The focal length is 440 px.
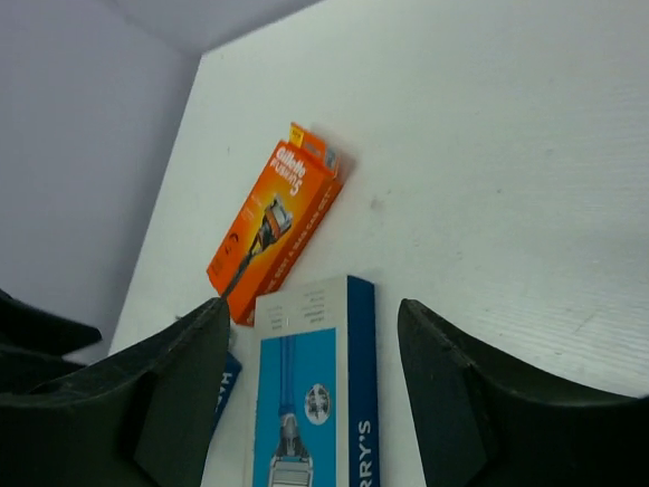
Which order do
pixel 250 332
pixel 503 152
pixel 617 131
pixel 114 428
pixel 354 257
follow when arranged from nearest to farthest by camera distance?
pixel 114 428 → pixel 617 131 → pixel 503 152 → pixel 354 257 → pixel 250 332

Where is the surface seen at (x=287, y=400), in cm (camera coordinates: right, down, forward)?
(-2.9, 12.4, 34.7)

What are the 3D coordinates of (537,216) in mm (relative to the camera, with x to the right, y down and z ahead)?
(137, -18, 284)

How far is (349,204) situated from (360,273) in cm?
6.9

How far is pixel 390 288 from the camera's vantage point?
35.0 centimetres

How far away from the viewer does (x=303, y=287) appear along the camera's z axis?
1.214ft

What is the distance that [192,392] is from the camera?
4.31 inches

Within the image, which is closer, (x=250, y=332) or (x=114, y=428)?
(x=114, y=428)

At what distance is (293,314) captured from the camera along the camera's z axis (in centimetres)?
36.9

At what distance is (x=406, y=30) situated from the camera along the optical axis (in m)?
0.418

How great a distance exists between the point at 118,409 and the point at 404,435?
0.901ft

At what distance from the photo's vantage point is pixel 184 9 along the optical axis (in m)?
0.655

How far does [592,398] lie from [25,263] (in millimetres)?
772

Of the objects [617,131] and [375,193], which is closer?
[617,131]

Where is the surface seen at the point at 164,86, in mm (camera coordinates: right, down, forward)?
(-285, -280, 775)

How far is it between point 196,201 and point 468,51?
41.7cm

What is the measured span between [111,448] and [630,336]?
0.256 metres

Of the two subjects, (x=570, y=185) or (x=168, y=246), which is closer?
(x=570, y=185)

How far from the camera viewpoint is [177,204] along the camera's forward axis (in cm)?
67.4

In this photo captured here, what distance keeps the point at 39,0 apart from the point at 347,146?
0.557m

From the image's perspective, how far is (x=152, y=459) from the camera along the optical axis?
3.28 inches

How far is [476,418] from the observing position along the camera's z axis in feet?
0.249

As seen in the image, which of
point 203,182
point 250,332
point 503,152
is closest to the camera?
point 503,152
